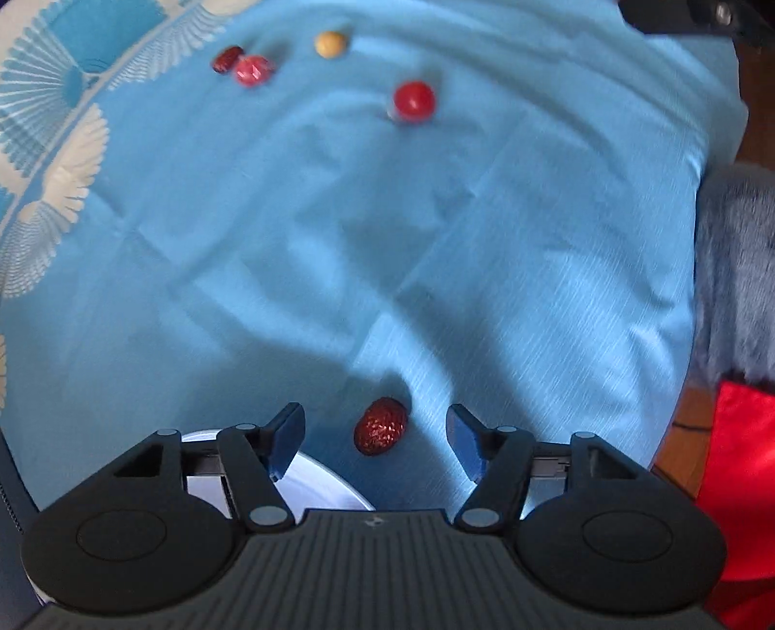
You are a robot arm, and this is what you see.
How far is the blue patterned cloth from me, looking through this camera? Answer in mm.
approx. 229 mm
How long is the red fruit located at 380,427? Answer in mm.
approx. 32 mm
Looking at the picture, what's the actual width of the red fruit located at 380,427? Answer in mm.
approx. 21 mm
